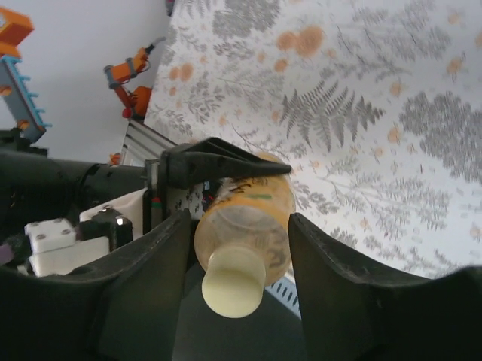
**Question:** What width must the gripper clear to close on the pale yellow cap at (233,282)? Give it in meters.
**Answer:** about 0.028 m

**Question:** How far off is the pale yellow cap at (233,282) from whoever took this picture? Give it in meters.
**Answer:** about 0.138 m

